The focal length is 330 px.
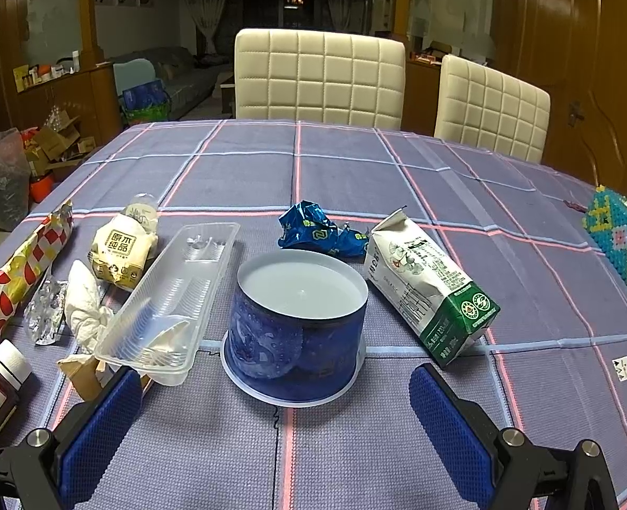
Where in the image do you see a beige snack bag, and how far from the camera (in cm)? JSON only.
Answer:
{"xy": [123, 251], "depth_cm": 21.8}

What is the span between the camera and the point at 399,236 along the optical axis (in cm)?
22.7

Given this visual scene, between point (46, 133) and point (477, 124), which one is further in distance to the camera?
point (46, 133)

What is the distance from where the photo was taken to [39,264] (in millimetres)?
212

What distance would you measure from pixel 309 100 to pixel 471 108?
427mm

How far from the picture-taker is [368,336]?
220mm

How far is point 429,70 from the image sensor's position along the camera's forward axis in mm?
1673

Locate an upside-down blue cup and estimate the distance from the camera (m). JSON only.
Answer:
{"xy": [297, 330], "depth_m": 0.140}

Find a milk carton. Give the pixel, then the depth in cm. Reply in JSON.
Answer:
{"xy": [429, 285], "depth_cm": 19.7}

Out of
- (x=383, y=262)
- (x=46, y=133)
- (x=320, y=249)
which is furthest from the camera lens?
(x=46, y=133)

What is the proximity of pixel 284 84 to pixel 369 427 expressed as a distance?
0.69 metres

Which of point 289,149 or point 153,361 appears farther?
point 289,149

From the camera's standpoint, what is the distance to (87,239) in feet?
0.91

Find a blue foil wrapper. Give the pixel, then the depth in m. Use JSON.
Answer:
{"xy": [318, 232], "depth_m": 0.264}

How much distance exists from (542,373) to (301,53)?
71.8 cm

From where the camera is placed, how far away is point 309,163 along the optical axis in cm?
44.4

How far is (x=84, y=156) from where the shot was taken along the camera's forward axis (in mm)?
1774

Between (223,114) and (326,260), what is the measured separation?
11.577ft

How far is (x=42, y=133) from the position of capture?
1533 millimetres

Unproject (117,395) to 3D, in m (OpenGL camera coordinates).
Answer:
(-0.059, -0.042, -0.078)

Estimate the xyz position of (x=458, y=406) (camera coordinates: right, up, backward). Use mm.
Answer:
(43, -42, -80)
